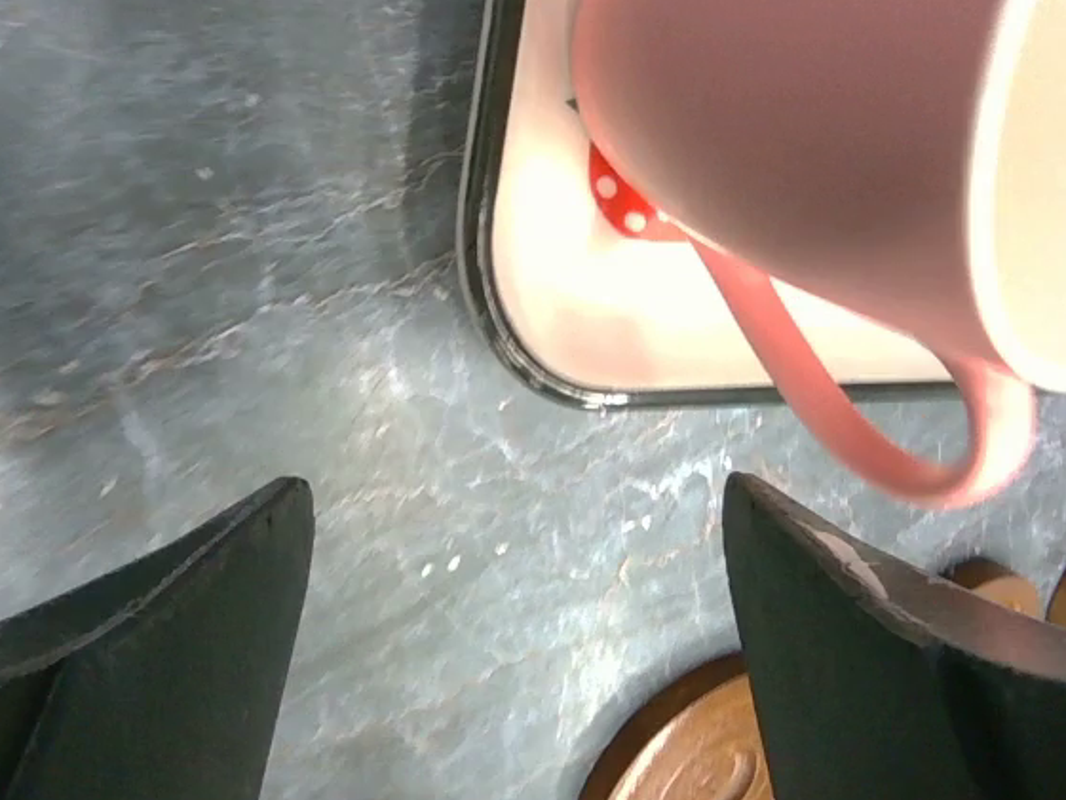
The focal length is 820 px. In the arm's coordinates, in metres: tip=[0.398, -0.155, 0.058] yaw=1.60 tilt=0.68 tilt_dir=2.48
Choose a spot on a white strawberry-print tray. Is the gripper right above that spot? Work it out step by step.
White strawberry-print tray: at (603, 297)
Going straight down, the gripper lands at: (417, 402)
Offset right in the image ≈ 0.047 m
Offset up in the image ≈ 0.021 m
Image right, in the arm's axes = (cos(yaw), sin(yaw)) = (cos(1.60), sin(1.60)) = (-0.029, 1.000)
Image up, in the arm's axes = (-sin(yaw), cos(yaw)) = (-1.000, -0.029)
Move = offset right × image right + offset up × image up = 0.047 × (-0.029, 1.000) + 0.021 × (-1.000, -0.029) = (-0.022, 0.046) m
New position = tip + move = (0.398, -0.155) + (-0.022, 0.046) = (0.376, -0.109) m
Length of the move = √((-0.022)² + 0.046²) = 0.051 m
Lined up (within 0.02 m)? 0.051 ≥ 0.02, so no
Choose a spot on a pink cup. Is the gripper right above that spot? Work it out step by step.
Pink cup: at (962, 126)
Going straight down, the gripper lands at: (417, 402)
Offset right in the image ≈ 0.024 m
Offset up in the image ≈ 0.066 m
Image right, in the arm's axes = (cos(yaw), sin(yaw)) = (cos(1.60), sin(1.60)) = (-0.029, 1.000)
Image up, in the arm's axes = (-sin(yaw), cos(yaw)) = (-1.000, -0.029)
Move = offset right × image right + offset up × image up = 0.024 × (-0.029, 1.000) + 0.066 × (-1.000, -0.029) = (-0.067, 0.022) m
New position = tip + move = (0.398, -0.155) + (-0.067, 0.022) = (0.331, -0.133) m
Length of the move = √((-0.067)² + 0.022²) = 0.071 m
Lined up (within 0.02 m)? 0.071 ≥ 0.02, so no
